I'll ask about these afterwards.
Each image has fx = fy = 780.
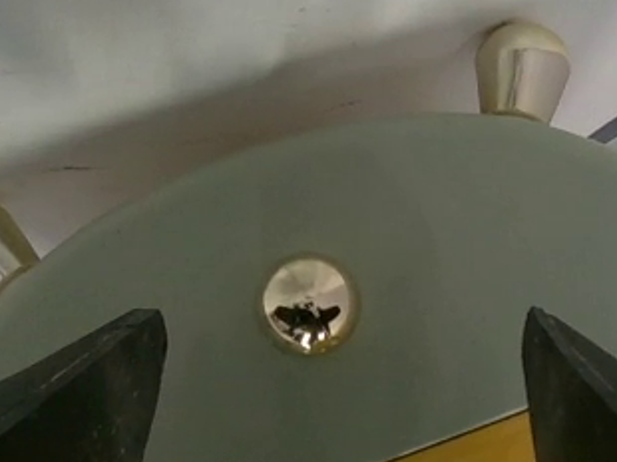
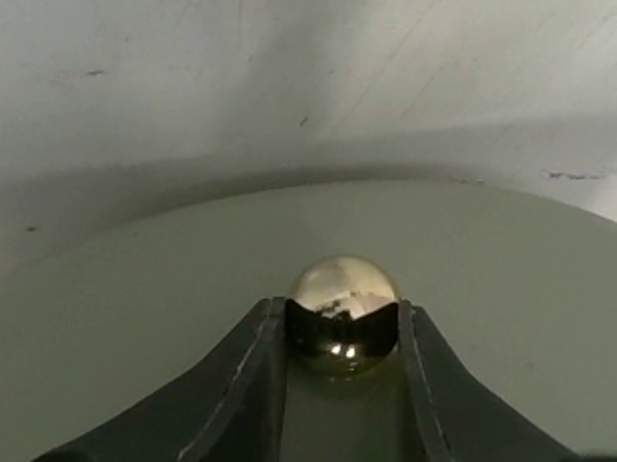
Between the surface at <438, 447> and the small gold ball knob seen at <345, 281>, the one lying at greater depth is the small gold ball knob seen at <345, 281>.
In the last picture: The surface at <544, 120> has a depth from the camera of 200 millimetres.
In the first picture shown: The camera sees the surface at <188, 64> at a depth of 175 millimetres.
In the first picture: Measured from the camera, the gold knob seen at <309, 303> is 168 millimetres away.
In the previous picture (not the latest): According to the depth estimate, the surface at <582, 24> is 230 millimetres from the camera.
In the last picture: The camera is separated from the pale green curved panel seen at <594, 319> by 165 millimetres.
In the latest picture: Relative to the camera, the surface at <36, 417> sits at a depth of 152 millimetres.
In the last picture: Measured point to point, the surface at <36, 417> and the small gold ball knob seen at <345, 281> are 64 millimetres apart.
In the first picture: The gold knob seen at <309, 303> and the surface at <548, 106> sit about 86 millimetres from each other.
